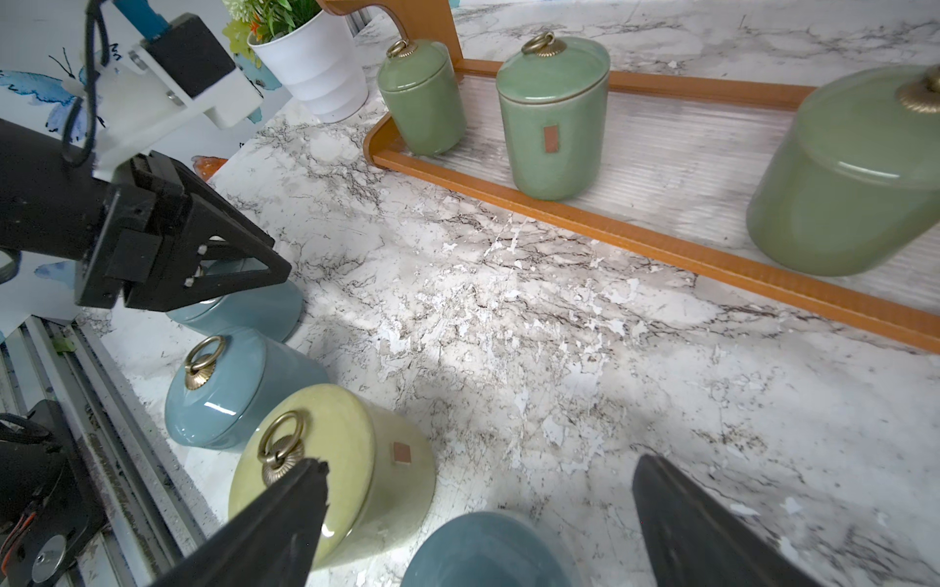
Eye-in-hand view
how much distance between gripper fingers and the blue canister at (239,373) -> 0.183 m.
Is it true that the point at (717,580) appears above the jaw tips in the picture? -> No.
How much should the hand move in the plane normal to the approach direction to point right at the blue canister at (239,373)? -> Left 0.147 m, then down 0.047 m.
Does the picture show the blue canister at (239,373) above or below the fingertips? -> Above.
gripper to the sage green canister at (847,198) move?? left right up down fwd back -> Right 0.183 m, then up 0.054 m, then forward 0.102 m.
